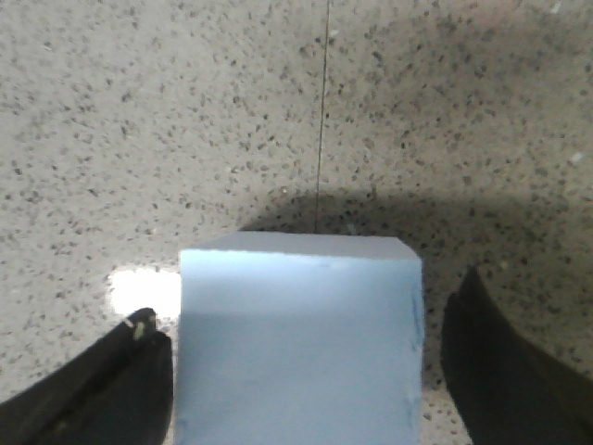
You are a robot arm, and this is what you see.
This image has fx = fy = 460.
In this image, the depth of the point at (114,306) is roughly 0.177 m.
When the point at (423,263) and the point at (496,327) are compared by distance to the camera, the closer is the point at (496,327).
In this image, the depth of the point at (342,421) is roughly 0.109 m.
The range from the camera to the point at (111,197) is 0.177 m.
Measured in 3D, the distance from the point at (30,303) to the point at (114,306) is 0.035 m.
